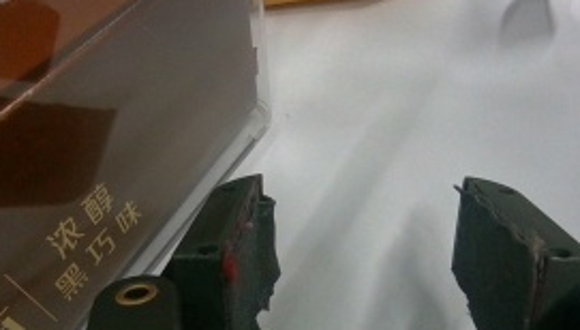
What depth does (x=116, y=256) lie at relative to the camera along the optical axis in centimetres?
11.3

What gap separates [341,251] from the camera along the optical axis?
12.7 centimetres

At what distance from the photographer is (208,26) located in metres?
0.113

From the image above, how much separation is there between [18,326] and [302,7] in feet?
0.509

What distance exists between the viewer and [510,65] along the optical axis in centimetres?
17.4

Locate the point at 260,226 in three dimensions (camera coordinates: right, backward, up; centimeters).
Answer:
(-0.6, -9.1, -1.2)

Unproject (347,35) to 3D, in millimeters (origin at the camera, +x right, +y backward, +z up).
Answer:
(23, -185, 50)

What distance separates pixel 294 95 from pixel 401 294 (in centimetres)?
8.0

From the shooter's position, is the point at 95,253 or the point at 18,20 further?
the point at 95,253

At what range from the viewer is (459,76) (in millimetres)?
171

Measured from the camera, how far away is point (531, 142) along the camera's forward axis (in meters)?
0.151

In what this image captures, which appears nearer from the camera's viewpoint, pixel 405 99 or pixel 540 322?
pixel 540 322

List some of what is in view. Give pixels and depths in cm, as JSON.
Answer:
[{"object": "box", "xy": [26, 144], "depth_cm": 8.0}]

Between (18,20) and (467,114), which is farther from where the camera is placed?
(467,114)

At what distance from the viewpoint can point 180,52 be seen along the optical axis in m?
0.107

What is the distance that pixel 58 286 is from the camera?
99 mm

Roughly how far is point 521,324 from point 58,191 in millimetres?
85
